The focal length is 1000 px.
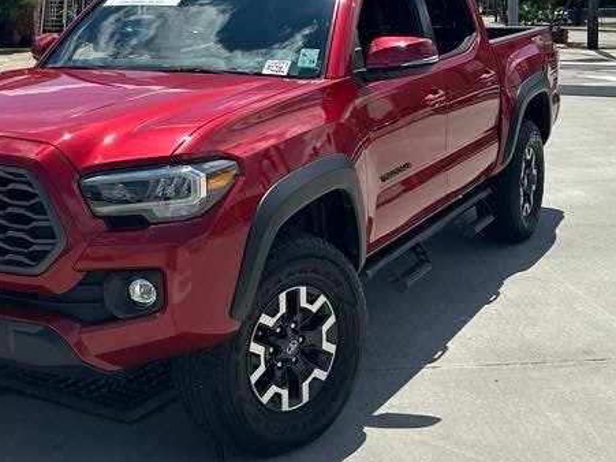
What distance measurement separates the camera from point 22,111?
139 inches

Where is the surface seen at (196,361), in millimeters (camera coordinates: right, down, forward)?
(-385, 441, 3451)

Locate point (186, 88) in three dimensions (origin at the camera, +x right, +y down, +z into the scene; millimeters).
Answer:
(-478, -562, 3889)

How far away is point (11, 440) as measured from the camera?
3.93 m

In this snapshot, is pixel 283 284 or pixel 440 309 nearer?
pixel 283 284

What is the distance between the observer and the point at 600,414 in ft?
14.1

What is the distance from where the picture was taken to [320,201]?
4.07 meters

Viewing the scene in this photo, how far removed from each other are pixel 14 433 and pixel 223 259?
4.39 feet

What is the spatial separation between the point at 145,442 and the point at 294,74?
1602 millimetres

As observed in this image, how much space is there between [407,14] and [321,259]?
201 cm

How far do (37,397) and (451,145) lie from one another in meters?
2.58

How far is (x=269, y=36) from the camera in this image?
4.46m

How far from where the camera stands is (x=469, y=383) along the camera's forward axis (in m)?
4.60

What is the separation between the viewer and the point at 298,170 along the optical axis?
12.1 ft

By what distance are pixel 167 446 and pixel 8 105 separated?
1.45 m

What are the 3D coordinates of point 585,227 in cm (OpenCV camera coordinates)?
(199, -4, 756)

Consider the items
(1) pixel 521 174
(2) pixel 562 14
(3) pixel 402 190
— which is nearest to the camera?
(3) pixel 402 190

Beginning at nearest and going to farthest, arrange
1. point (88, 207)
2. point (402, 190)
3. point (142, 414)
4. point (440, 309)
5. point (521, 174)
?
point (88, 207) < point (142, 414) < point (402, 190) < point (440, 309) < point (521, 174)

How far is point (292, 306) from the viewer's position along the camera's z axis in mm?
3751

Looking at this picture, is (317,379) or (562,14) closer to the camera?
(317,379)

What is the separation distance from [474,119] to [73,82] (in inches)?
98.4

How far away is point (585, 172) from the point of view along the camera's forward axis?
32.1 feet

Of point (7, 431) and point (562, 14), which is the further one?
point (562, 14)
